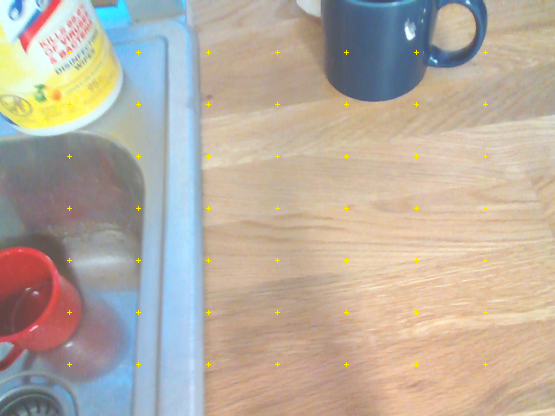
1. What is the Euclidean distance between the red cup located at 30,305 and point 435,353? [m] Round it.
Roughly 0.43 meters.
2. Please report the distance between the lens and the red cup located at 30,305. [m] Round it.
About 0.56 meters.
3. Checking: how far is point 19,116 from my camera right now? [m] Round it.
It's about 0.40 meters away.
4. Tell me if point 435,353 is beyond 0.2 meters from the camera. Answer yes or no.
yes
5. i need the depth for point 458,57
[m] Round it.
The camera is 0.40 meters from point 458,57.
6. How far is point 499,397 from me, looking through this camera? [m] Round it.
Approximately 0.30 meters.
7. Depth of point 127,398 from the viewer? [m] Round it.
It's about 0.51 meters away.
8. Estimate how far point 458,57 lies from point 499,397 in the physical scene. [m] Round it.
~0.24 meters
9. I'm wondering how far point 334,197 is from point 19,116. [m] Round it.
Around 0.25 meters, point to point.
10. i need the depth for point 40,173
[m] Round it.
Its depth is about 0.46 meters.
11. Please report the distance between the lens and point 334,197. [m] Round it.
It's about 0.37 meters away.
